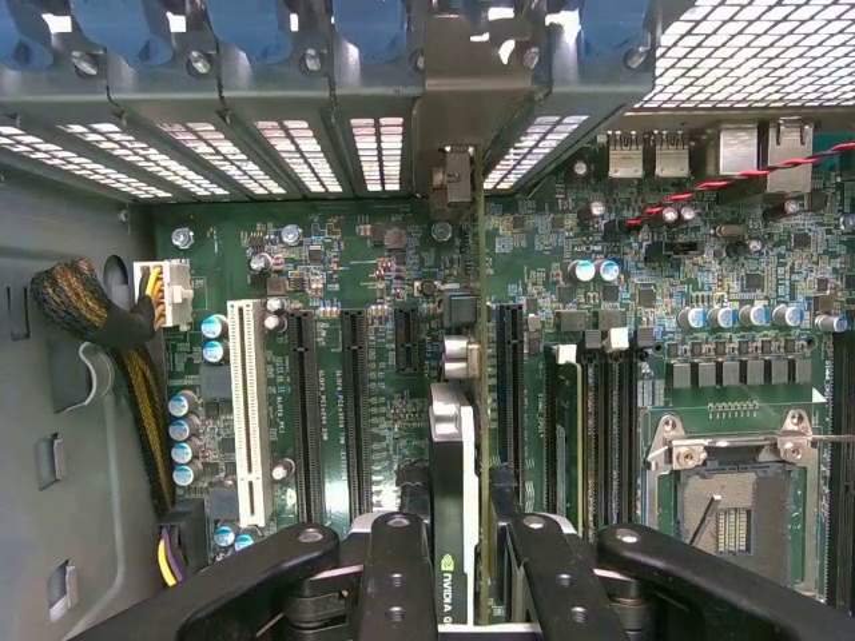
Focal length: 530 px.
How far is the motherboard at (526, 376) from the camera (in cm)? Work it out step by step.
Physical size: about 27.9 cm
Opposite edges: (166, 366), (839, 385)
Size in pixels = sqrt((839 - 166)^2 + (385 - 366)^2) = 673 px
Depth = focal length * physical size / size in pixels = 530 * 27.9 / 673 = 22.0 cm
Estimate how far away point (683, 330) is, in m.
0.22
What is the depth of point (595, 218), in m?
0.21
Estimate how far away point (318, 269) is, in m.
0.21
